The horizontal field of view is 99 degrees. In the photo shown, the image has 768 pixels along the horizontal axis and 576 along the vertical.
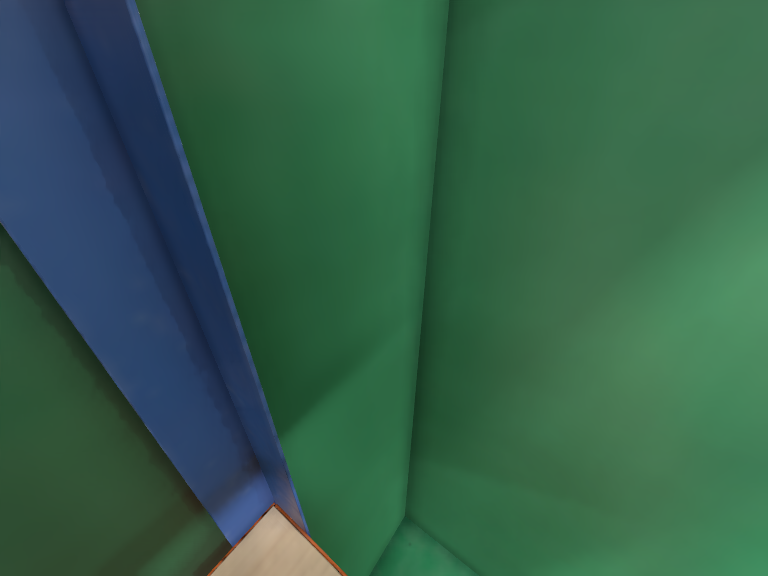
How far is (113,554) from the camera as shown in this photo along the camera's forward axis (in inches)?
6.81

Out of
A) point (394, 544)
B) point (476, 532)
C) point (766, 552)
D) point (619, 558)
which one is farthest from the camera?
point (394, 544)

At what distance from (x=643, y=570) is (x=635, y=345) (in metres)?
0.328

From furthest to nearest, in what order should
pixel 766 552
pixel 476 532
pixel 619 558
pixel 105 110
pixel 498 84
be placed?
pixel 476 532, pixel 619 558, pixel 766 552, pixel 498 84, pixel 105 110

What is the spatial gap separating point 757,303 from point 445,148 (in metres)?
0.251

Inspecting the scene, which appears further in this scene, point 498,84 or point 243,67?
point 498,84

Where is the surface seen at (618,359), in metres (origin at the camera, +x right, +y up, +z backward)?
(0.211, -0.064, -0.294)

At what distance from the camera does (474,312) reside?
36.6cm

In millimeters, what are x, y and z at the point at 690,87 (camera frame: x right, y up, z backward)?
(181, 118, -193)

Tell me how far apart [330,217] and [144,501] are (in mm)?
193

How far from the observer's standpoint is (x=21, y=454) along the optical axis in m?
0.126

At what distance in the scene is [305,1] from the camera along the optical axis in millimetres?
156

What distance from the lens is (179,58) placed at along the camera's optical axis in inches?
4.87

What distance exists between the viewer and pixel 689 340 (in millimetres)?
254

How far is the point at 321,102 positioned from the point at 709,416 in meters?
0.380

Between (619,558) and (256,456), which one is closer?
(256,456)

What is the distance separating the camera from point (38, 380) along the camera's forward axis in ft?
0.401

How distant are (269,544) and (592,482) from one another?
358mm

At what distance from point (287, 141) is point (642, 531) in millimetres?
528

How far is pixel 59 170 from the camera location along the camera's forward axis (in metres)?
0.095

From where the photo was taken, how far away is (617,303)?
0.273 m

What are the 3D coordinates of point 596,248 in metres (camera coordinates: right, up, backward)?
(0.171, 0.032, -0.263)

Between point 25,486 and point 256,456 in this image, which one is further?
point 256,456
